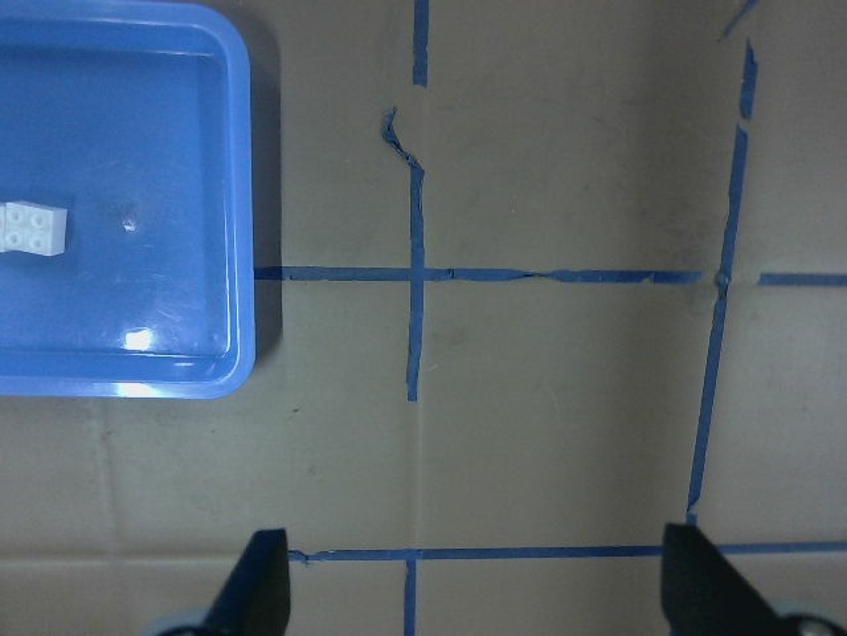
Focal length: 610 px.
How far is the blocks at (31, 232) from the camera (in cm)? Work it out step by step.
True size: about 3.4 cm
Endpoints: (30, 253), (34, 205)
Size in the image = sqrt((34 - 30)^2 + (253 - 205)^2) = 48 px
Distance from the camera = focal length * true size / size in the image = 610 * 3.4 / 48 = 43.2 cm
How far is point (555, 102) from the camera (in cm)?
44.1
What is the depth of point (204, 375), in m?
0.452
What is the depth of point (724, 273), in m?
0.477
